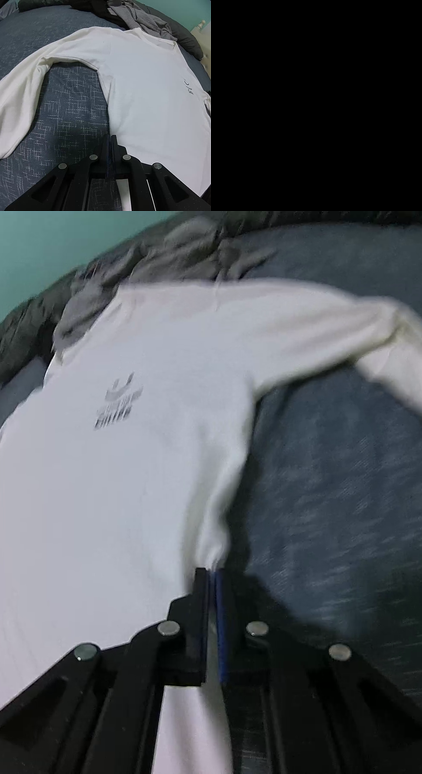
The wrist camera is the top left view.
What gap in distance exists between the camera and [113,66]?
177mm

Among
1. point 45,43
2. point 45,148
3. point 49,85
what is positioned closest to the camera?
point 45,148

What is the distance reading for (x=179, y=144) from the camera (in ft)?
0.537

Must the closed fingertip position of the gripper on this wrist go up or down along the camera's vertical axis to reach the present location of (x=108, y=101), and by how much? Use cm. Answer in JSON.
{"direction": "up", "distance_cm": 4.6}

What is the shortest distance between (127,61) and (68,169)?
0.211 meters

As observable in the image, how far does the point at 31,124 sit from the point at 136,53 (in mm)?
262

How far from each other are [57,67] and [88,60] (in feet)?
0.186

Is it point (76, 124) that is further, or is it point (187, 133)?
point (187, 133)

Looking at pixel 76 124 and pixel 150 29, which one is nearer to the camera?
pixel 76 124

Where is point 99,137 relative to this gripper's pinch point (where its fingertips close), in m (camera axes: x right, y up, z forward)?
(-0.012, -0.003, 0.003)

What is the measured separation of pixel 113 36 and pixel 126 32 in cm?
9.6

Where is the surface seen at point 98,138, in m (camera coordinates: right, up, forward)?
(-0.009, -0.045, 0.131)

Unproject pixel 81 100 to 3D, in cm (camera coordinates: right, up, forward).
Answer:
(-3.5, 0.7, 14.3)

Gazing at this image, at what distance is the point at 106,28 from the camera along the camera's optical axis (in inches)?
8.90

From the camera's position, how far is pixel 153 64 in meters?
0.231

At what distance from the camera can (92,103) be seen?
0.148 metres

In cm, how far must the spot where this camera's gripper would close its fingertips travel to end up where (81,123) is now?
3.9

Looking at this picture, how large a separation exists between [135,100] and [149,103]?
0.032 metres

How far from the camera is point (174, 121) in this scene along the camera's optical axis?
0.180 meters

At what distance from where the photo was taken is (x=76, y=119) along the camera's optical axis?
0.131 meters

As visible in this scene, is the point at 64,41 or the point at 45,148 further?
the point at 64,41

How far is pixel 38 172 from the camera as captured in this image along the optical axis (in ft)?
0.279

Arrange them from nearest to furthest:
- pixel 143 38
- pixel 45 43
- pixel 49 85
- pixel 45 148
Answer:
1. pixel 45 148
2. pixel 49 85
3. pixel 45 43
4. pixel 143 38

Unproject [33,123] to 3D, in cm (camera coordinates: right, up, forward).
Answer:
(-9.9, -2.4, 10.9)

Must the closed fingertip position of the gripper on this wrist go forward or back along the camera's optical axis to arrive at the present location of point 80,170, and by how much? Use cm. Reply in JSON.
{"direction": "back", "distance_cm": 7.0}

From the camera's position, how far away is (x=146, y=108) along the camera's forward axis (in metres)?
0.166

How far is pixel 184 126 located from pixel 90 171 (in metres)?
0.246
